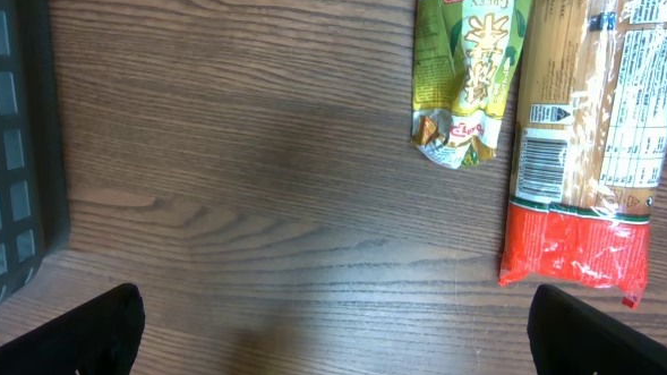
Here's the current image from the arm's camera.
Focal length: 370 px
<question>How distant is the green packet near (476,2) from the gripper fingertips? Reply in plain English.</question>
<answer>The gap from the gripper tips to the green packet is around 16.9 cm.</answer>
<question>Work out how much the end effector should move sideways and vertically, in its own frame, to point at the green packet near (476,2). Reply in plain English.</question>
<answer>The sideways and vertical offset from the gripper's axis to the green packet near (476,2) is 7.5 cm to the right and 7.0 cm up.</answer>
